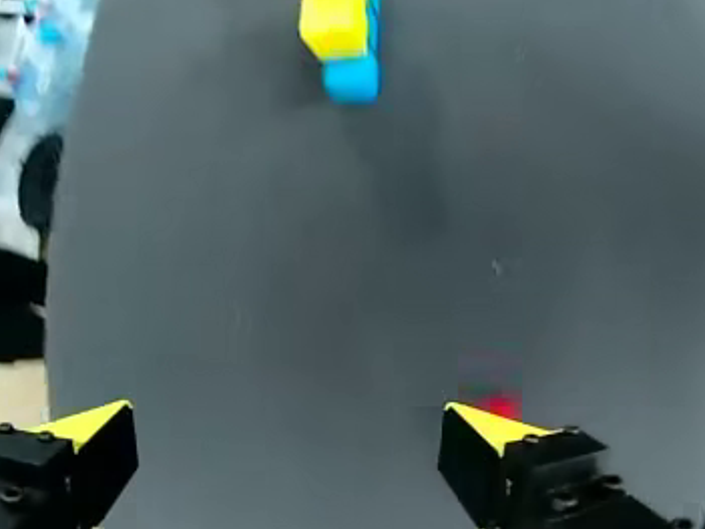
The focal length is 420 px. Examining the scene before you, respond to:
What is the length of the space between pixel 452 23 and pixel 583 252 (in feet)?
0.604

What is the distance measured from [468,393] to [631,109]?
0.226 metres

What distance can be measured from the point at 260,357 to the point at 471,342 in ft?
0.509

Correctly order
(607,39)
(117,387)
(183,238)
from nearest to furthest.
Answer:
(607,39) < (183,238) < (117,387)

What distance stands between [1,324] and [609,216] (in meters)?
1.186

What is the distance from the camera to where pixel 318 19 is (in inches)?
8.08

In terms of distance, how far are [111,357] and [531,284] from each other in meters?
0.369

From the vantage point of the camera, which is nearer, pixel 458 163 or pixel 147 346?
pixel 458 163

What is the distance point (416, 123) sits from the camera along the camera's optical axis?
27.9cm

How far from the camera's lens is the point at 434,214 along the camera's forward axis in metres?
0.276

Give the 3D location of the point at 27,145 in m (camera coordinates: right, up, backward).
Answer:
(-0.998, 0.374, -0.991)

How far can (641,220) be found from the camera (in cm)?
23.6

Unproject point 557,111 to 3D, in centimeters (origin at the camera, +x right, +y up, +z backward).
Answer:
(14.3, 10.1, -25.1)

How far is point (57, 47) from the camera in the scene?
0.889m

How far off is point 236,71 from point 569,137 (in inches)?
10.45

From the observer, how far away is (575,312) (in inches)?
9.82

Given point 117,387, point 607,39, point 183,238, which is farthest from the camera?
point 117,387

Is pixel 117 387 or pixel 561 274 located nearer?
pixel 561 274

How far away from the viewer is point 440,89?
27.4 centimetres

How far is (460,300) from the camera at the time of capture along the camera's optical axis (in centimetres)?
27.1

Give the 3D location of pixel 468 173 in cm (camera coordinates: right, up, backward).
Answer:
(7.8, 5.9, -26.9)

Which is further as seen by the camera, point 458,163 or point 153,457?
point 153,457

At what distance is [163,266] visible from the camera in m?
0.337
